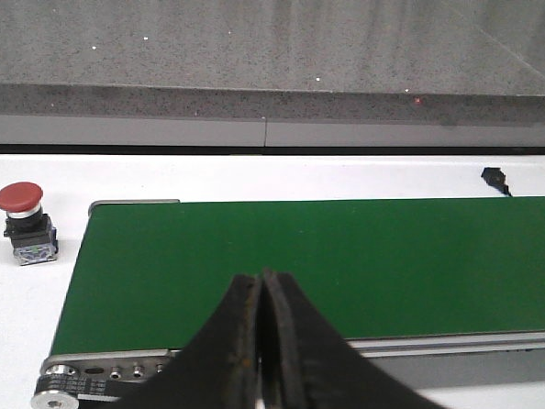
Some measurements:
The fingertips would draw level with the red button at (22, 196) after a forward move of 0.284m.
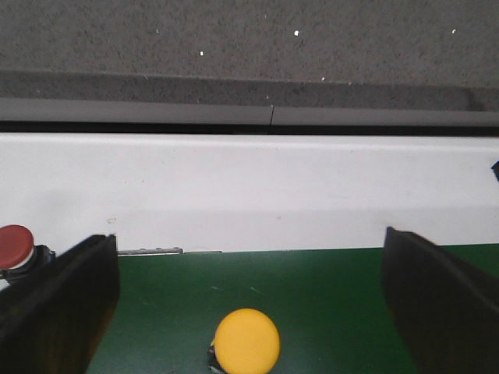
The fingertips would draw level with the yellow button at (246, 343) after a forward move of 0.053m.
